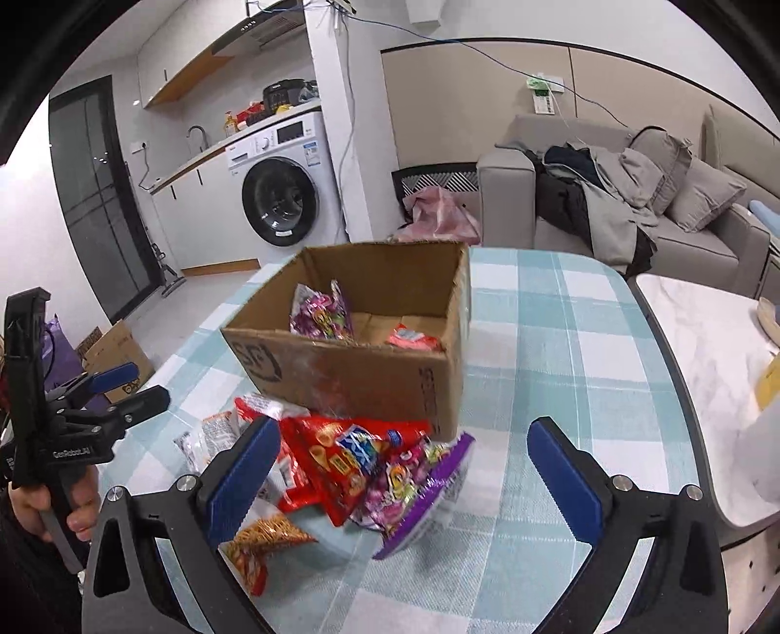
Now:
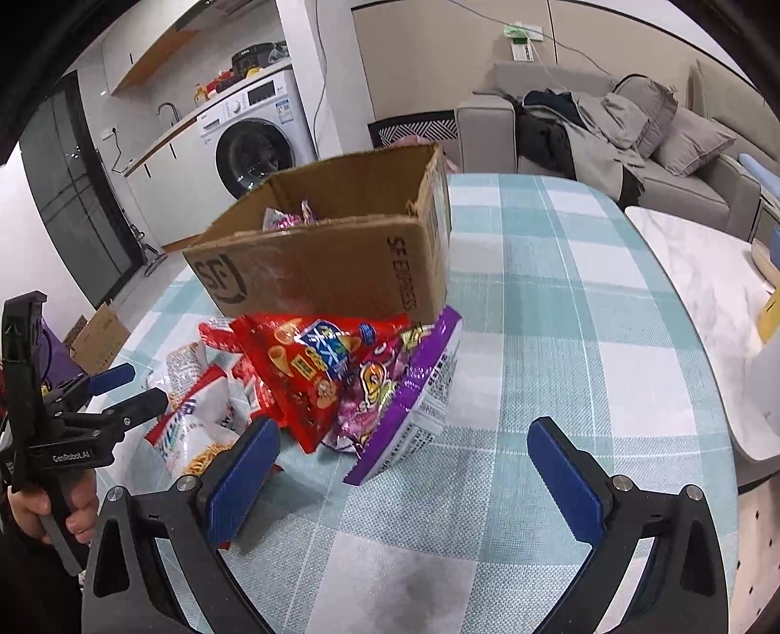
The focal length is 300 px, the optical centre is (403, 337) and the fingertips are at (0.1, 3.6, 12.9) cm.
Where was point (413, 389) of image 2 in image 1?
[431, 494]
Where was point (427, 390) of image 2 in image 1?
[442, 495]
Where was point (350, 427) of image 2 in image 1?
[378, 516]
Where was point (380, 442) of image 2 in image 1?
[403, 532]
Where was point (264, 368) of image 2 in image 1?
[304, 460]
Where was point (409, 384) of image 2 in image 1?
[428, 490]
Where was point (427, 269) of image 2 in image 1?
[450, 392]
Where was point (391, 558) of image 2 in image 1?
[400, 612]
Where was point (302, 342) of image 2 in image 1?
[340, 445]
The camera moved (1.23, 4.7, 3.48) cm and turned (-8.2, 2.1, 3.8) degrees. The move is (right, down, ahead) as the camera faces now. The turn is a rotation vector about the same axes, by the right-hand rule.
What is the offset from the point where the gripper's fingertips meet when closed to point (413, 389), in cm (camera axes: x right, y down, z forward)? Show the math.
In image 1: (431, 494)
Lens distortion: too large to triangulate
Depth by eye ≈ 14.8 cm
Right of the camera = (x − centre x) × depth ÷ focal length = (413 − 403) × 14.8 ÷ 300 = 0.5 cm
Down from the camera = (y − centre y) × depth ÷ focal length = (389 − 337) × 14.8 ÷ 300 = 2.6 cm
Offset = (right, down, depth) − fingertips = (0.5, 2.6, 14.8) − (0.1, 3.6, 12.9) = (0.4, -1.0, 1.9) cm
If I closed now, would that point be between the fingertips? no
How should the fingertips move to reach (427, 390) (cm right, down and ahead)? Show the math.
In image 1: (442, 495)
Lens distortion: too large to triangulate
Depth by eye ≈ 14.9 cm
Right of the camera = (x − centre x) × depth ÷ focal length = (427 − 403) × 14.9 ÷ 300 = 1.2 cm
Down from the camera = (y − centre y) × depth ÷ focal length = (390 − 337) × 14.9 ÷ 300 = 2.6 cm
Offset = (right, down, depth) − fingertips = (1.2, 2.6, 14.9) − (0.1, 3.6, 12.9) = (1.1, -1.0, 2.0) cm
If I closed now, would that point be between the fingertips? no
